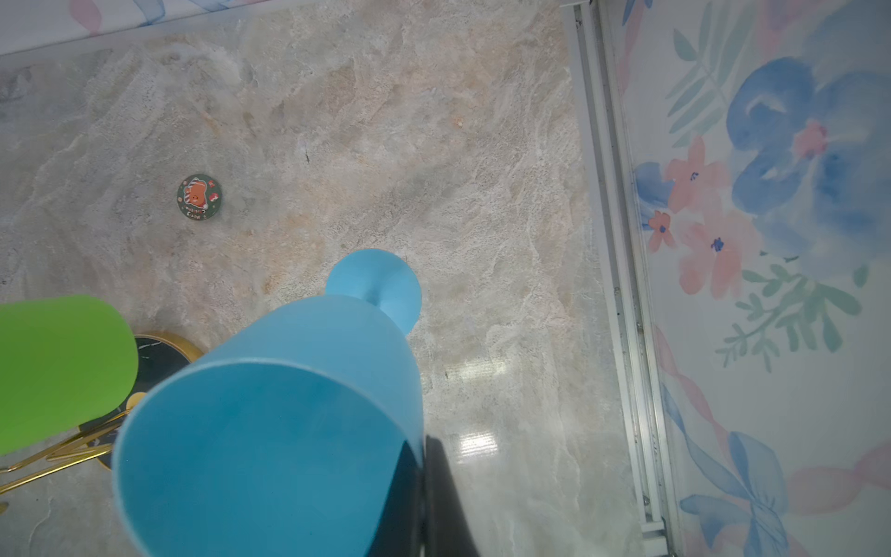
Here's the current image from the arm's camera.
Operator: Locate the round badge with one point.
Robot: column 198, row 197
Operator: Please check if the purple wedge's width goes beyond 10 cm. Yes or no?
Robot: No purple wedge in view, so I can't say.
